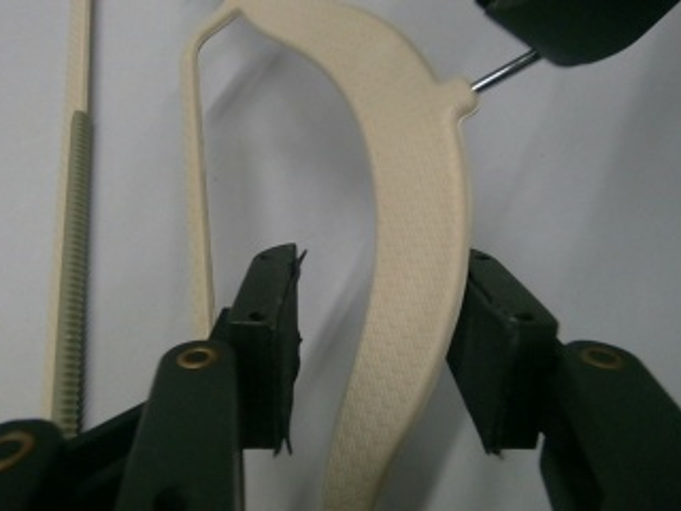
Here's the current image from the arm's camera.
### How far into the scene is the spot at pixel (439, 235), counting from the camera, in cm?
It's roughly 8.0 cm from the lens.

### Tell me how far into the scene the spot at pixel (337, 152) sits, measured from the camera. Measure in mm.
That's 148 mm.

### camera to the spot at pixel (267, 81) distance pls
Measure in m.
It's about 0.164 m away.

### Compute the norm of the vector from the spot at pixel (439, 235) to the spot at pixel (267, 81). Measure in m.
Roughly 0.111 m.

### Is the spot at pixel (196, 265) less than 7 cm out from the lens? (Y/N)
N

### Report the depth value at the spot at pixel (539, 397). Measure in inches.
Close to 2.9 in.

